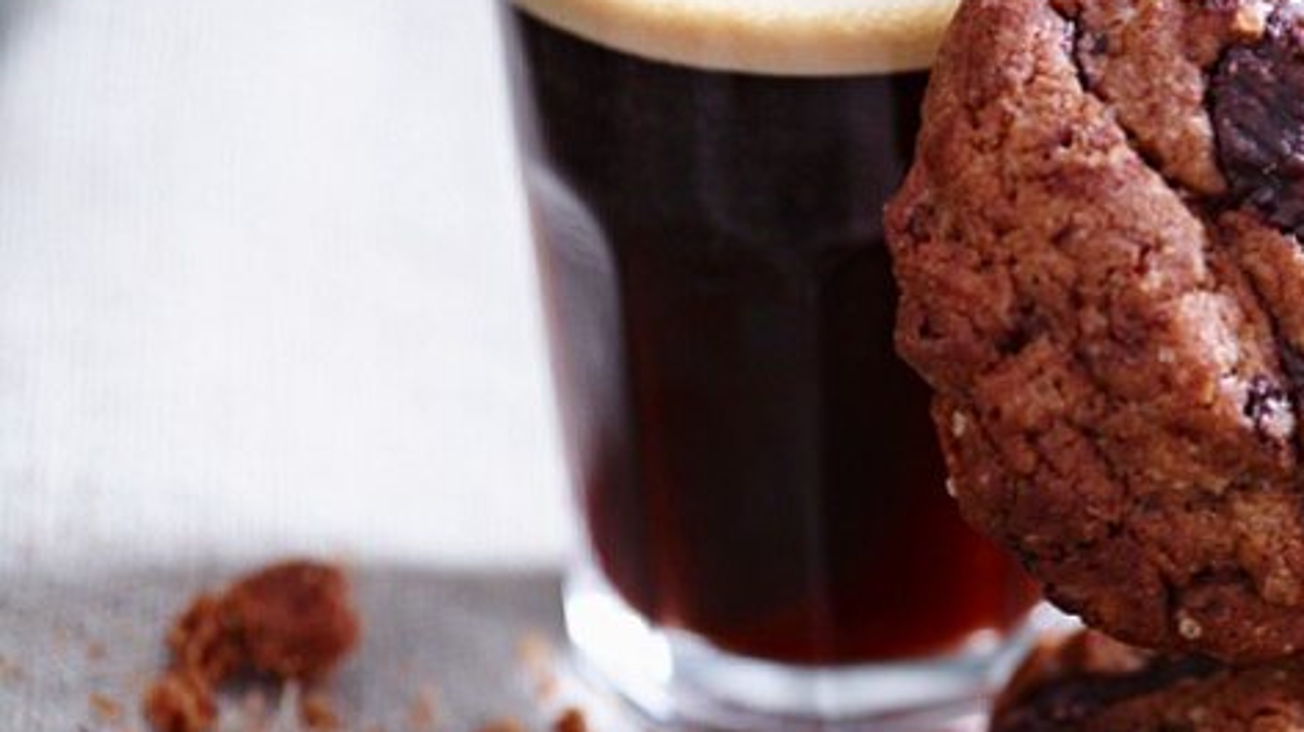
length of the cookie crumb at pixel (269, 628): 0.015 m.
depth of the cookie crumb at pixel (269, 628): 0.402 m.
